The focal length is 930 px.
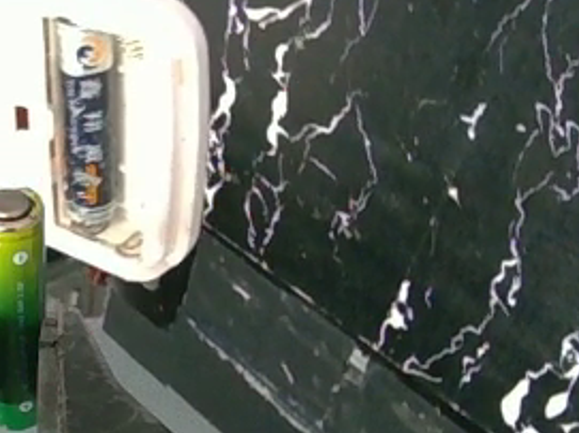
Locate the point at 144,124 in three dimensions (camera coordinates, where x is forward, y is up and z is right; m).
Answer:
(0.158, 0.016, -0.025)

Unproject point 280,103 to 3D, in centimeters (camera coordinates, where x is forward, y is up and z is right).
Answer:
(47.3, 5.6, -0.6)

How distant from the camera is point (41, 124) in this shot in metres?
0.165

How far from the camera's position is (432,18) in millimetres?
411

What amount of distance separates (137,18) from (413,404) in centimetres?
36.8

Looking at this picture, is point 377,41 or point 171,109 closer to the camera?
point 171,109

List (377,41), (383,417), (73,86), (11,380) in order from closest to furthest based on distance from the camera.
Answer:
(11,380) < (73,86) < (377,41) < (383,417)

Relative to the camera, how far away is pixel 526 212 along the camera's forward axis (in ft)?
1.355

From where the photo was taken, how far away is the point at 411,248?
452 millimetres

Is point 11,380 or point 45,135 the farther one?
point 45,135

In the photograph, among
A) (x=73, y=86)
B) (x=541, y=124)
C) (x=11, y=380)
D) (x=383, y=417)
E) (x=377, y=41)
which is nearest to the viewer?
(x=11, y=380)

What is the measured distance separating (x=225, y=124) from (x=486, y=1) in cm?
15.6

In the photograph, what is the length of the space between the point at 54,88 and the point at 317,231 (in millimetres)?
329

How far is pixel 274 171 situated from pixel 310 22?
8.1cm

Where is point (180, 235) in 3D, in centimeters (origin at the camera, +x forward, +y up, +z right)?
(16.8, -0.3, -2.0)

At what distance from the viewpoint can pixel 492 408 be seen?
1.480 feet

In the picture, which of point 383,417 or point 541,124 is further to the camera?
point 383,417

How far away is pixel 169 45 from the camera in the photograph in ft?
0.481

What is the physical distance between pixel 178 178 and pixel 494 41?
26.3 cm

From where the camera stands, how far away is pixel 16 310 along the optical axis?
0.423 feet

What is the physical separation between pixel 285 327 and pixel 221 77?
141mm

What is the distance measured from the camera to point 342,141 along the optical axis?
45.7 centimetres

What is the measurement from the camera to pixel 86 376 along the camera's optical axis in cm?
10.8
